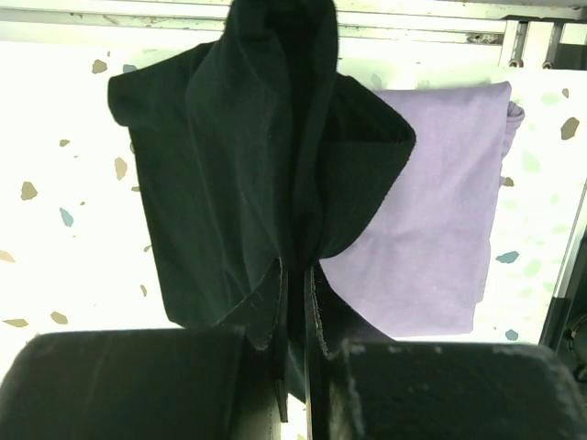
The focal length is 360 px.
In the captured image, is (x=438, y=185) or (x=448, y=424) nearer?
(x=448, y=424)

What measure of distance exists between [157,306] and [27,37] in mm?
253

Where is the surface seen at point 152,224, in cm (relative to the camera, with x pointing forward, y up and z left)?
(30.7, 0.1, 12.7)

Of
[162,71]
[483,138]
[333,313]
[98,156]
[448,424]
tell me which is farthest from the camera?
[98,156]

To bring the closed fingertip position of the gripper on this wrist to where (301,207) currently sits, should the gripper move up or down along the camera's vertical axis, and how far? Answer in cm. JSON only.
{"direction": "up", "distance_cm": 2.4}

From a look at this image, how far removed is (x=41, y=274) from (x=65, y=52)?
0.205 m

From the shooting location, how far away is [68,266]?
343 millimetres

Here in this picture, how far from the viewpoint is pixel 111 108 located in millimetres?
281

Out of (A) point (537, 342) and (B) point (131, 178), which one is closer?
(B) point (131, 178)

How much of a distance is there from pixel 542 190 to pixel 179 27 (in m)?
0.342

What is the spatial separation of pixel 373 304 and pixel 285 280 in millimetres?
228

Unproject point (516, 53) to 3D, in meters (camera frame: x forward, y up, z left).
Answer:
(0.303, 0.146, -0.183)

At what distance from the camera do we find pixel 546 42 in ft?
0.986

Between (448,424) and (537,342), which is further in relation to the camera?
(537,342)

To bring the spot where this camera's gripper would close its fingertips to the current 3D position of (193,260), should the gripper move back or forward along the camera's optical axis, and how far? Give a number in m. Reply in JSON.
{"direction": "forward", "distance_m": 0.156}

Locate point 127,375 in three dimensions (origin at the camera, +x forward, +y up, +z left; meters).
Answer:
(0.031, -0.013, 0.015)

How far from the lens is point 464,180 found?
29.6cm

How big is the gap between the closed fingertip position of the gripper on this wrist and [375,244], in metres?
0.180

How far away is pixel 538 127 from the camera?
0.305 m

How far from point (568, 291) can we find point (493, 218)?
0.124 m

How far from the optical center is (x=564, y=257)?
1.123ft

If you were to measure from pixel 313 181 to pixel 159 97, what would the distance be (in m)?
0.189

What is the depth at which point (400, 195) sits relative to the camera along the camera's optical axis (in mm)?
302

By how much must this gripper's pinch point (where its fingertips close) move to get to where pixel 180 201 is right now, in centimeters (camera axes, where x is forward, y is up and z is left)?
(14.2, 3.8, 9.6)

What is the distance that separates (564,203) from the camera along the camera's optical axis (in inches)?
12.82

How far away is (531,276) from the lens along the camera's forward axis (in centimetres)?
34.8

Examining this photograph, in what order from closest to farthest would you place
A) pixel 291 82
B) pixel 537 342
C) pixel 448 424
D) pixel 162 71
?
1. pixel 448 424
2. pixel 291 82
3. pixel 162 71
4. pixel 537 342
